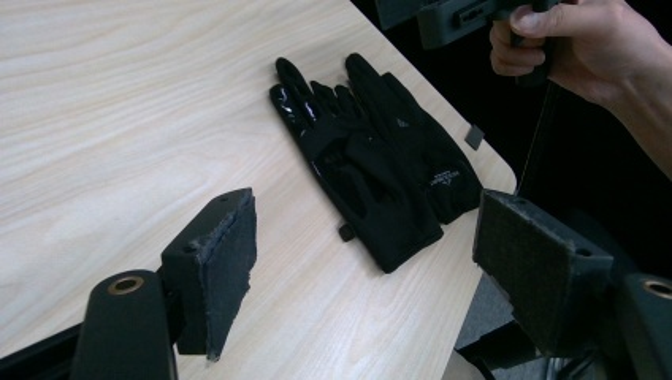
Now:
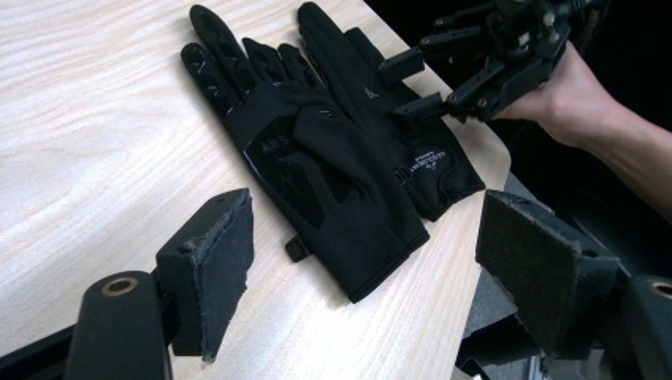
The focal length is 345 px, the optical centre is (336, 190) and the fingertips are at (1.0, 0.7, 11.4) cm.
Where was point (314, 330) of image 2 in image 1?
[357, 290]
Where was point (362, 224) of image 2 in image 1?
[393, 218]
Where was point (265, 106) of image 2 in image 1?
[326, 131]
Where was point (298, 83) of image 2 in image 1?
[349, 114]
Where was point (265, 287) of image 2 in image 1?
[324, 257]
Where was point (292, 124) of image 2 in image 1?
[344, 144]
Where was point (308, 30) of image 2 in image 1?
[354, 74]
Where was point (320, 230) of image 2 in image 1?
[364, 220]
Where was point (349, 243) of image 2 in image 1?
[384, 231]
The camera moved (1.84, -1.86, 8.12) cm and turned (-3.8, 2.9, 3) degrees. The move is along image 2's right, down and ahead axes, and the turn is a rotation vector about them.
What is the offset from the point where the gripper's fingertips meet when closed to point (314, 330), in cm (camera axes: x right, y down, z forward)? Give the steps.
Same point in image 1: (357, 290)
Lens distortion: small
Without the rotation = (357, 290) rotated by (3.8, -2.9, -3) degrees = (344, 265)
Parallax in y = 265 - 330 = -65 px
Pixels from centre = 265 - 190 = 75 px
Depth = (focal length * move down - pixels from centre * move ahead) / parallax = (345 * (-1.86) - 75 * 8.12) / (-65) = (-641.7 - 609) / (-65) = -1250.7 / (-65) = 19.2 cm
Right of the camera = (x - centre x) * depth / focal length = (314 - 336) * 19.2 / 345 = -1.2 cm
Down from the camera = (y - centre y) * depth / focal length = (330 - 190) * 19.2 / 345 = 7.8 cm
From the fingertips = (right, down, depth) - fingertips = (-1.2, 7.8, 19.2) - (1.0, 0.7, 11.4) = (-2.2, 7.1, 7.8) cm
Between the fingers? no
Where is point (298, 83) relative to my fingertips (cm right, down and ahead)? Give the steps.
Same point in image 1: (349, 114)
Lens distortion: small
Without the rotation = (349, 114) rotated by (3.8, -2.9, -3) degrees = (327, 90)
Parallax in x = 327 - 298 = 29 px
Pixels from centre = 327 - 336 = -9 px
Depth = (focal length * move right - pixels from centre * move ahead) / parallax = (345 * 1.84 - (-9) * 8.12) / 29 = (634.8 - (-73.08)) / 29 = 707.88 / 29 = 24.4 cm
Right of the camera = (x - centre x) * depth / focal length = (298 - 336) * 24.4 / 345 = -2.7 cm
Down from the camera = (y - centre y) * depth / focal length = (83 - 190) * 24.4 / 345 = -7.6 cm
From the fingertips = (right, down, depth) - fingertips = (-2.7, -7.6, 24.4) - (1.0, 0.7, 11.4) = (-3.7, -8.3, 13.0) cm
Between the fingers? no
